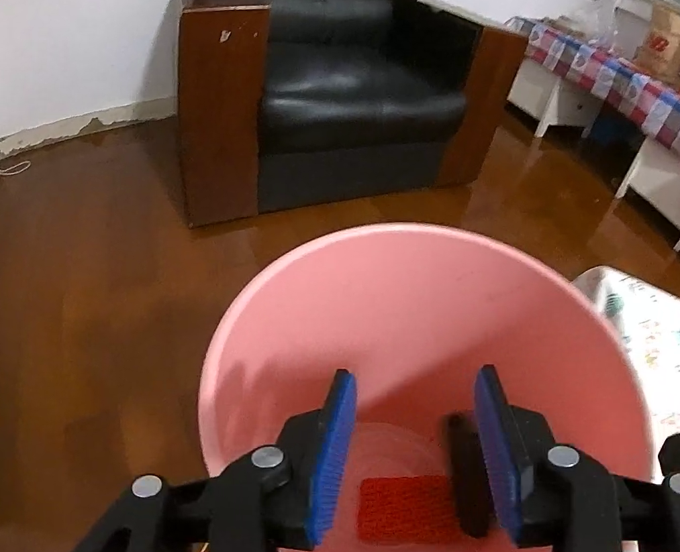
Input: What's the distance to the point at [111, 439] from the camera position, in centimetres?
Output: 62.0
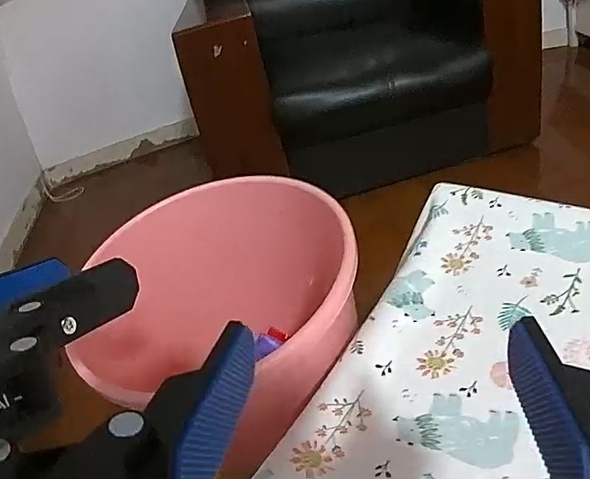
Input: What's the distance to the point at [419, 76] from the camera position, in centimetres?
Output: 108.1
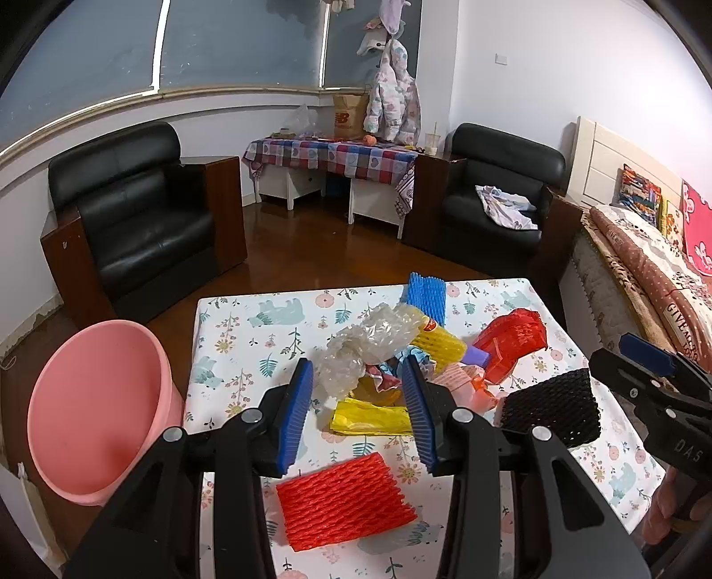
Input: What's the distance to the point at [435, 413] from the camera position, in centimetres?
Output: 8.0
